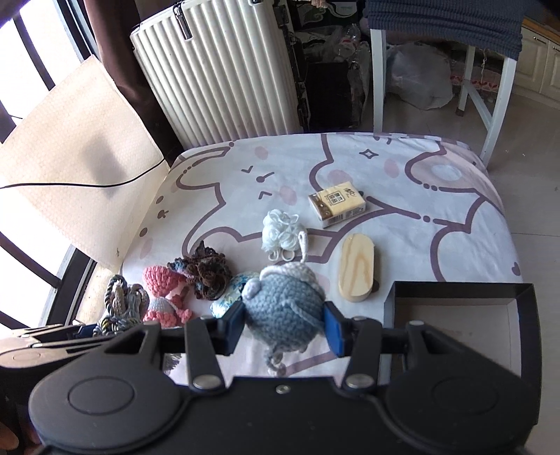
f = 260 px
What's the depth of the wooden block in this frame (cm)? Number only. 33.2
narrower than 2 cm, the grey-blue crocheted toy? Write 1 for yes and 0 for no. 0
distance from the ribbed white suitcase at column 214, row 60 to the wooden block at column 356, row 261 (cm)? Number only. 49.5
